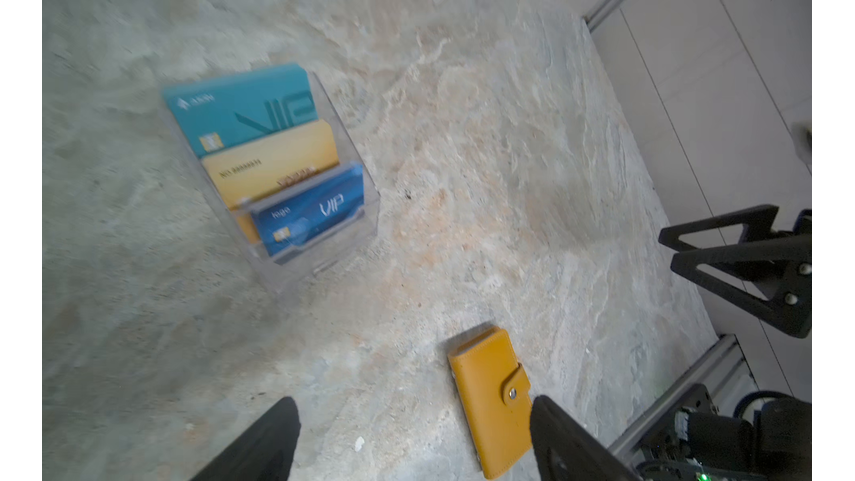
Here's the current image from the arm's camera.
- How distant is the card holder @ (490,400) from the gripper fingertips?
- approx. 190 mm
